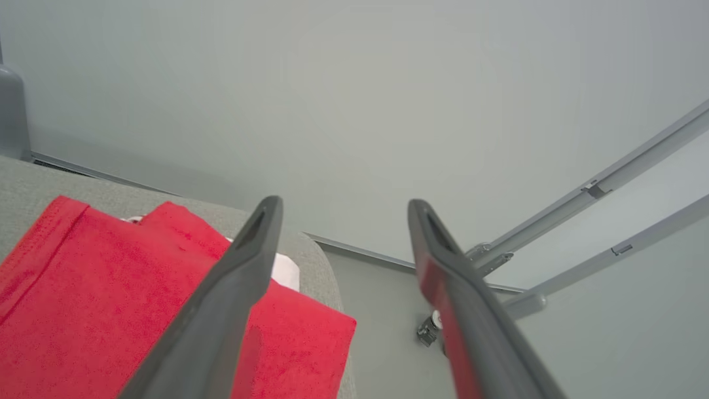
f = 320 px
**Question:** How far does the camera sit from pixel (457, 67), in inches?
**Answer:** approximately 20 in

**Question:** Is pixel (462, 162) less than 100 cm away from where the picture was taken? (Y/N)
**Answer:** Y

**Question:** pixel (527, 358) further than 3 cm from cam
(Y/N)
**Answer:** Y

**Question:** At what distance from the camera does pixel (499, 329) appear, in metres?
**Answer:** approximately 0.07 m

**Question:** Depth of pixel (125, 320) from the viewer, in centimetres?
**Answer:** approximately 17 cm

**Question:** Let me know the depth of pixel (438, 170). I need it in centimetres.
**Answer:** approximately 66 cm

